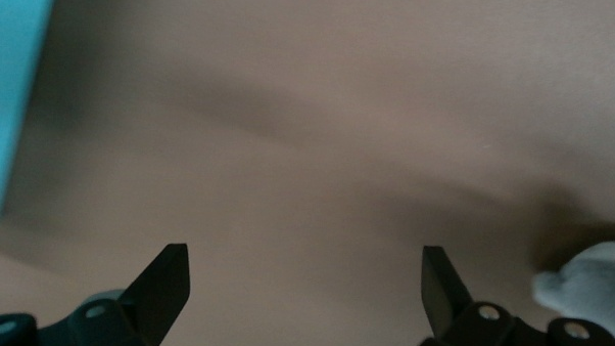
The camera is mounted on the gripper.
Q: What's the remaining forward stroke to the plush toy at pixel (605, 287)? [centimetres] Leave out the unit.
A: 9.1
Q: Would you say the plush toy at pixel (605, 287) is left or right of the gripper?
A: right
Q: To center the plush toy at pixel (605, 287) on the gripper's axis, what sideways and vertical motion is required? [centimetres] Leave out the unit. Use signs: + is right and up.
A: (19.2, -5.8)
